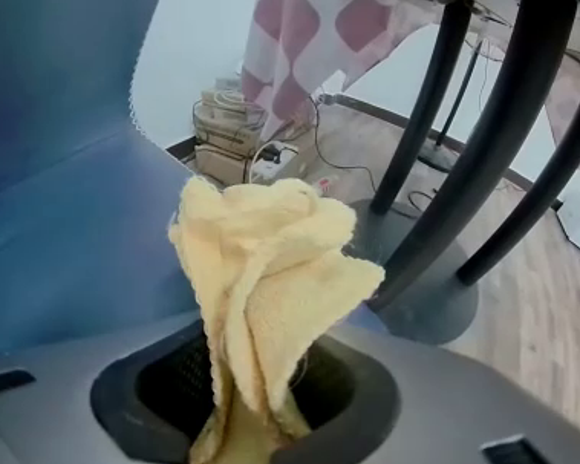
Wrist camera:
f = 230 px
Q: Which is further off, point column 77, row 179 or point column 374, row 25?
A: Point column 77, row 179
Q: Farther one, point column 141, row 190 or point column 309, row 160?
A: Point column 309, row 160
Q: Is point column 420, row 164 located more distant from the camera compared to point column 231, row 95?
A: Yes
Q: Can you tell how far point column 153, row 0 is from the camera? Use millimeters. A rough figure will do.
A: 144 mm
